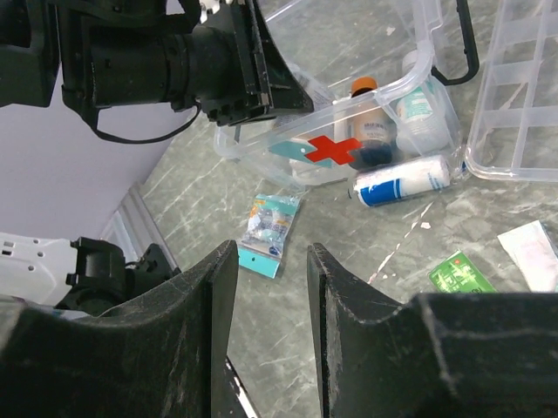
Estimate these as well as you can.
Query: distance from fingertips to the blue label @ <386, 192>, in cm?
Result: 20.0 centimetres
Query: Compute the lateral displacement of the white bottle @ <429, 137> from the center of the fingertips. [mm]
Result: 127 millimetres to the right
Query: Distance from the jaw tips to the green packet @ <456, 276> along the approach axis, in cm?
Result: 4.4 centimetres
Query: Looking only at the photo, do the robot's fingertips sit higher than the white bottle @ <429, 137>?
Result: no
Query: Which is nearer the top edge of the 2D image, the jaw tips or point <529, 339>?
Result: the jaw tips
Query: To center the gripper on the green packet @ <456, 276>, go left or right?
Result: right
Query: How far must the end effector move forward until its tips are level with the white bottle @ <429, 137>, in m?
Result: 0.153 metres
